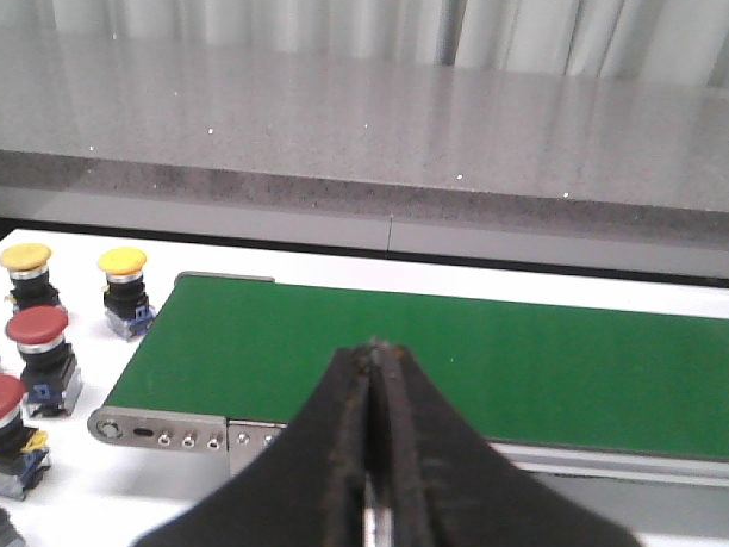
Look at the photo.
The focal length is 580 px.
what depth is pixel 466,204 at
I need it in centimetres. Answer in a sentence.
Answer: Pixel 466,204 sits about 60.5 centimeters away.
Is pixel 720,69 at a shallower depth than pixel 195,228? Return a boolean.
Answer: False
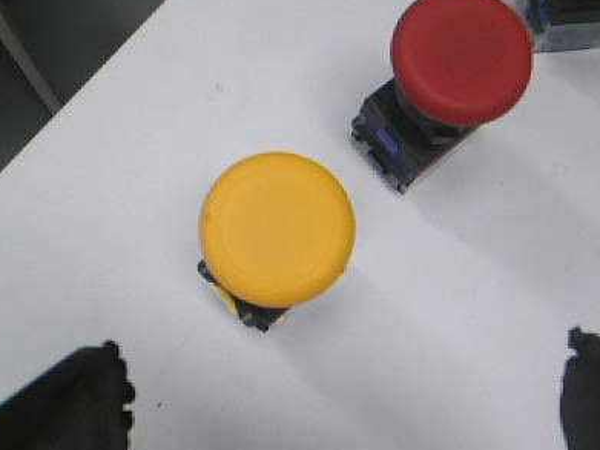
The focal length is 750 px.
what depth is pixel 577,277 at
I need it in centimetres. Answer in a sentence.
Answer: Pixel 577,277 sits about 26.1 centimeters away.
